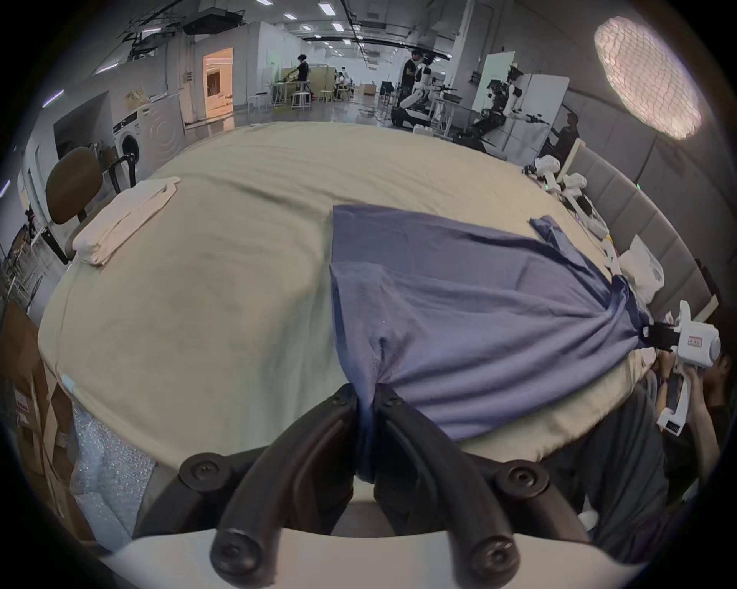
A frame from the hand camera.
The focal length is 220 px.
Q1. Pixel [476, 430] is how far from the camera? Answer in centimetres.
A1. 14.0 cm.

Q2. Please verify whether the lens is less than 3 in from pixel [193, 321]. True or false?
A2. False.

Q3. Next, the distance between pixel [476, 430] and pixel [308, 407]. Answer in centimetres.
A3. 13.6 cm.

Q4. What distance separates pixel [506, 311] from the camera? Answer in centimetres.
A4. 21.1 cm.

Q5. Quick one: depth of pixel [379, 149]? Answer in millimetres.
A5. 529 mm.

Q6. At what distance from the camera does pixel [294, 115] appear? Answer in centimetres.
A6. 319.3 cm.

